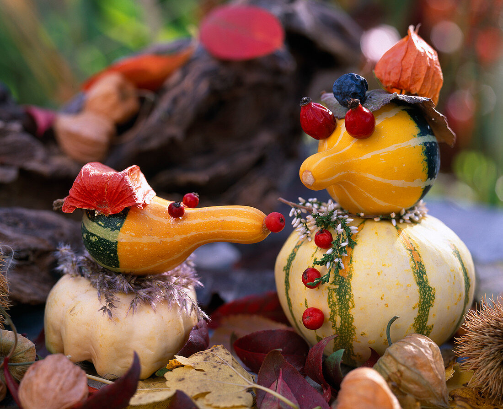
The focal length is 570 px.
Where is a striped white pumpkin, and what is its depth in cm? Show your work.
Position in the image: (381, 287)
Edge pixels: (280, 300), (473, 273)
Apparent size = sqrt((473 - 280)^2 + (300 - 273)^2) = 195 px
Real size: about 11.2 cm
Depth = focal length * real size / apparent size = 570 * 11.2 / 195 = 32.7 cm
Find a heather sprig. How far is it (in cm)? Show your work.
Position in the image: (133, 283)
Edge pixels: (58, 268), (206, 314)
Apparent size = sqrt((206 - 58)^2 + (314 - 268)^2) = 155 px
Real size: about 9.3 cm
Depth = focal length * real size / apparent size = 570 * 9.3 / 155 = 34.2 cm
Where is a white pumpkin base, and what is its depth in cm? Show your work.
Position in the image: (116, 332)
Edge pixels: (45, 317), (185, 341)
Apparent size = sqrt((185 - 45)^2 + (341 - 317)^2) = 142 px
Real size: about 8.2 cm
Depth = focal length * real size / apparent size = 570 * 8.2 / 142 = 32.9 cm
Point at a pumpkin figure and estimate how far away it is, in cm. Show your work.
Position in the image: (373, 232)
Edge pixels: (365, 360), (389, 67)
Apparent size = sqrt((389 - 365)^2 + (360 - 67)^2) = 294 px
Real size: about 17.0 cm
Depth = focal length * real size / apparent size = 570 * 17.0 / 294 = 33.0 cm
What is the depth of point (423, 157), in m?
0.326
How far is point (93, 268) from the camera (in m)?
0.350
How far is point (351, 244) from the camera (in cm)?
33.3
